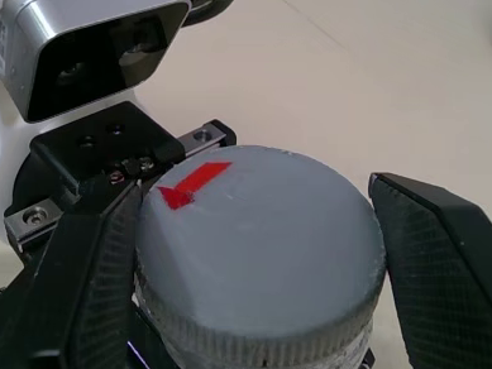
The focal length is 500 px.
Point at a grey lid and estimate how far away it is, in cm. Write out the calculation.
Pixel: (261, 273)
Edges: (139, 256), (383, 256)
Span in the image = 383 - 139 = 244 px
True span ≈ 4.4 cm
Distance from the camera = focal length · true span / span in the image = 500 · 4.4 / 244 = 9.0 cm
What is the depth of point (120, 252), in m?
0.082
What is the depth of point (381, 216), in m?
0.099
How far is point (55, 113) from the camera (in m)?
0.134
